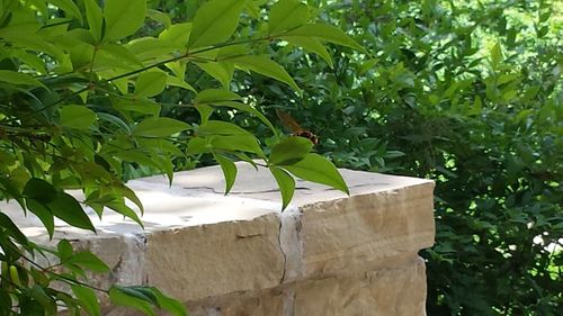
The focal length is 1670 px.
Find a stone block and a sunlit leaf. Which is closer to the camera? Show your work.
Stone block: at (215, 258), depth ≈ 212.5 cm
Sunlit leaf: at (266, 69), depth ≈ 124.8 cm
Compare the depths: 124.8 < 212.5
Answer: sunlit leaf
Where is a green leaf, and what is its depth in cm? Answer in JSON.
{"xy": [327, 35], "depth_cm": 123.9}
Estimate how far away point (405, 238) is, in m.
2.502
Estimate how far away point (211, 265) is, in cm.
212.2
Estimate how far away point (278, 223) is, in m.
2.221
